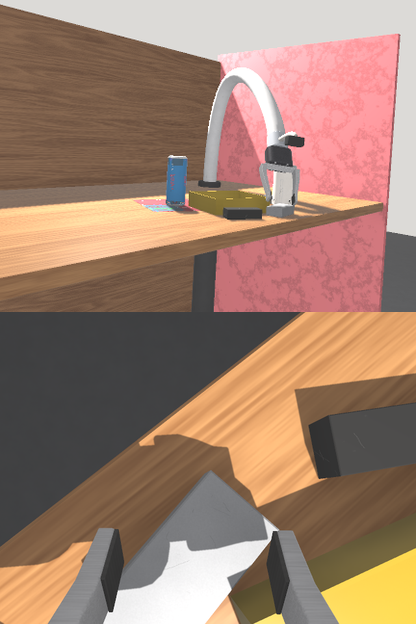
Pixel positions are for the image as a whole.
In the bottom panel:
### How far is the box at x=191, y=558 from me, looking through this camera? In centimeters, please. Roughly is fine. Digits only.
15

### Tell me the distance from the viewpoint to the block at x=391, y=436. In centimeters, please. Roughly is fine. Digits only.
17

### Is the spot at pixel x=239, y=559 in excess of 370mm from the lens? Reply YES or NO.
NO

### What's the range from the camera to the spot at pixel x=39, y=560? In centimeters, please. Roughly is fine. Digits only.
16

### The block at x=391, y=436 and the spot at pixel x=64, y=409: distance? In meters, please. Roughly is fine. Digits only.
0.96

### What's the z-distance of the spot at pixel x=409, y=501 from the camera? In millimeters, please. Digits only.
196

